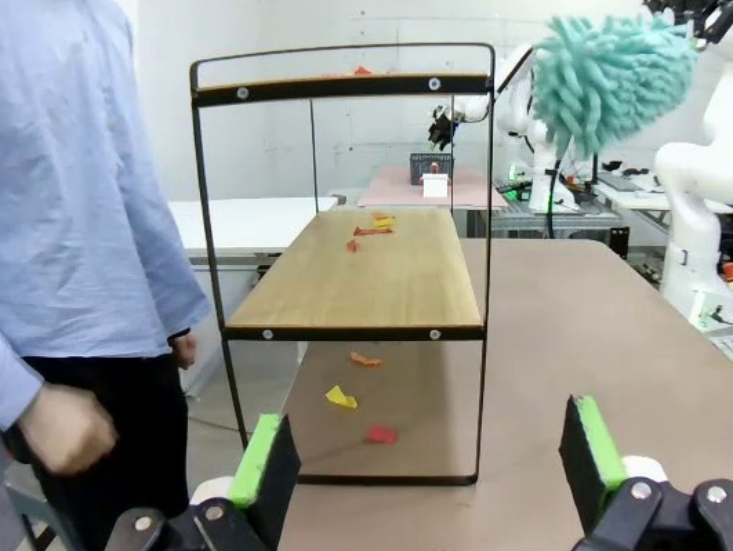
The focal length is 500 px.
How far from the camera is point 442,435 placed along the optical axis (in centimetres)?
49.0

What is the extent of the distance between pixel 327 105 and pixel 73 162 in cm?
321.0

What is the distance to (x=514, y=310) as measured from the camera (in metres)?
0.771

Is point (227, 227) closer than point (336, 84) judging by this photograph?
No

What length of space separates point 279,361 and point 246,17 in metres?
2.164

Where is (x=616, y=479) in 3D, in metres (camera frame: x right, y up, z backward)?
(0.054, -0.045, -0.094)

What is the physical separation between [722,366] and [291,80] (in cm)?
64.1

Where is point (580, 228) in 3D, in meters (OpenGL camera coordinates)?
(0.904, 0.197, -1.979)

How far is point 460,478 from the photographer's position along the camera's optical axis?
418 mm

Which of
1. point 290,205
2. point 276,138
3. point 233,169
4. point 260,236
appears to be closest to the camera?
point 260,236

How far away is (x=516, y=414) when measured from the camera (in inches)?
20.34

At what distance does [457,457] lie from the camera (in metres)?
0.457

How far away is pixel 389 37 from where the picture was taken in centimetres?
330.7

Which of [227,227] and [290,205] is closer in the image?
[227,227]

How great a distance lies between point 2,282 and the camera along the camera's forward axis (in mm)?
404

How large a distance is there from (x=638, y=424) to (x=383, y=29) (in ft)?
11.198

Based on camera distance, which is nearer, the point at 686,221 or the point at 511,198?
the point at 686,221

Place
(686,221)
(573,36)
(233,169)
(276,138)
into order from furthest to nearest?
(276,138) > (233,169) > (686,221) > (573,36)

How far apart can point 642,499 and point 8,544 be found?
1850 mm

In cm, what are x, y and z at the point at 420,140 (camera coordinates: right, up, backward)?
(38.7, 98.2, -352.9)

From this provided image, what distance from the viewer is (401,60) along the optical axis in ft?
11.020

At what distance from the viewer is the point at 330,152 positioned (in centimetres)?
358.3

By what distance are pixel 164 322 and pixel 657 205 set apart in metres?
2.059
